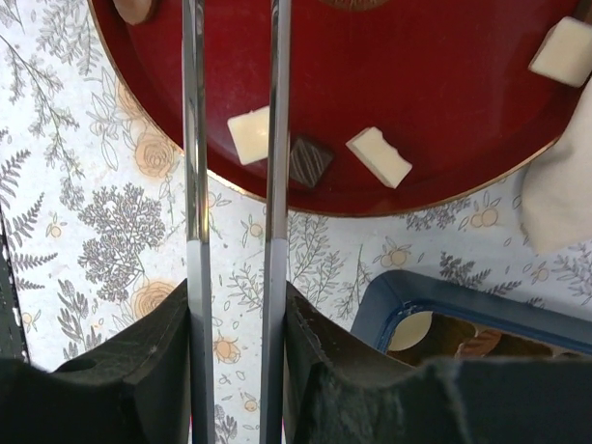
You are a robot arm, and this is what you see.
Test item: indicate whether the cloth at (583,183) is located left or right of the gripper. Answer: right
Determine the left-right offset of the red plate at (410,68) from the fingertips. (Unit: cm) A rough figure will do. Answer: right by 10 cm
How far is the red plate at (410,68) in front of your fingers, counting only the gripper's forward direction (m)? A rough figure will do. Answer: 0.15 m
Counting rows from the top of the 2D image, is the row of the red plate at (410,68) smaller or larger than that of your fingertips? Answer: smaller
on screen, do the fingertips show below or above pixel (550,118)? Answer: below
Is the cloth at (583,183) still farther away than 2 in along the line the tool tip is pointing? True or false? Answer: true
